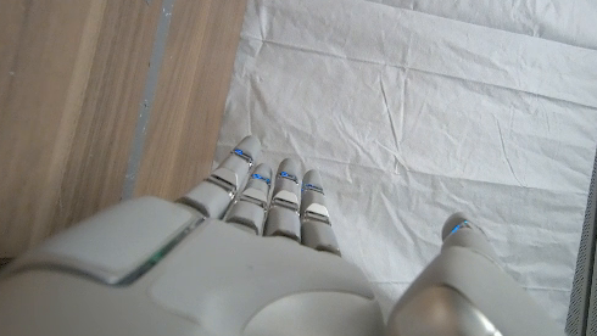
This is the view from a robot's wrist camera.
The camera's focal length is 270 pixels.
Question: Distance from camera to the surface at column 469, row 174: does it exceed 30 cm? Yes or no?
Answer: Yes

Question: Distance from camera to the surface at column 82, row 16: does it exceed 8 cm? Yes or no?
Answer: Yes

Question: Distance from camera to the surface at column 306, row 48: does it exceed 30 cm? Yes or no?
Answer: Yes

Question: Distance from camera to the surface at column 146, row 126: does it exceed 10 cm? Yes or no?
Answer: Yes

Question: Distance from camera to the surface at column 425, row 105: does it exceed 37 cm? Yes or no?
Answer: Yes

